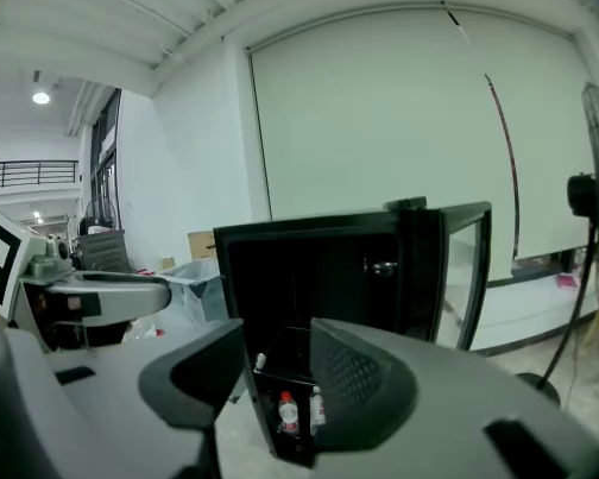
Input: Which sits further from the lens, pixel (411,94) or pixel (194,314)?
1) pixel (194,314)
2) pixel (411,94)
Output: 2
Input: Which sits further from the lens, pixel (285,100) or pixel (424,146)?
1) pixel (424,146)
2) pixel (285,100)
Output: 2
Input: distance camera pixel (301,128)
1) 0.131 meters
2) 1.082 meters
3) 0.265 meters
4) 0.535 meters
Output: 2
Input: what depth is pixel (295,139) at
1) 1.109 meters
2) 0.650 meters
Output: 1
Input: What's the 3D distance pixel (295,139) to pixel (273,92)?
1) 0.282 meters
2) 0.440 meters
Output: 2
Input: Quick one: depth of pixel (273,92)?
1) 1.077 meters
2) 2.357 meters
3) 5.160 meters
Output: 1
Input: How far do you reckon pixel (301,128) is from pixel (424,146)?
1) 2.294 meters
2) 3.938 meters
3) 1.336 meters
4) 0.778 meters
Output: 4
